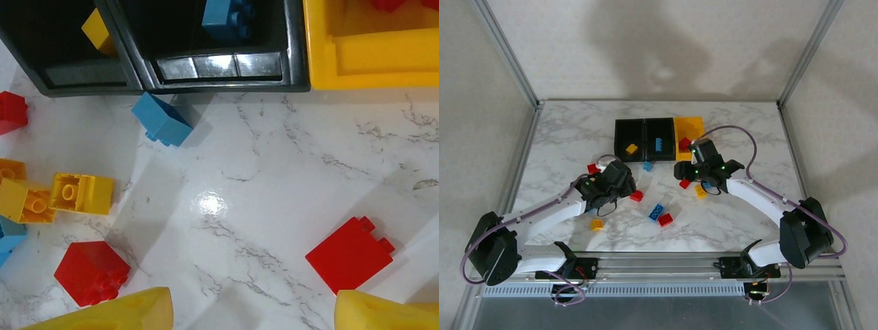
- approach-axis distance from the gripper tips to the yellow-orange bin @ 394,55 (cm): 10.0
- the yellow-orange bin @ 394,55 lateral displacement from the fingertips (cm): right by 7.1
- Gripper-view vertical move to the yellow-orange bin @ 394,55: up
